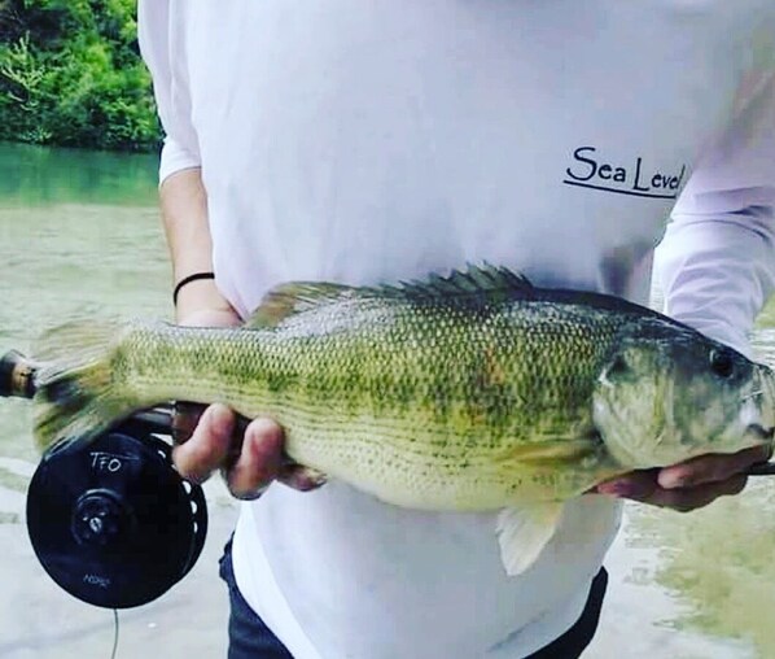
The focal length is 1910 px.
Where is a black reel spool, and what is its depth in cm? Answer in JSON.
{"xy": [115, 516], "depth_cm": 98.3}
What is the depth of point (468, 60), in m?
0.81
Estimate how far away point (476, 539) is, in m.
0.86
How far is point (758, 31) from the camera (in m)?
0.82
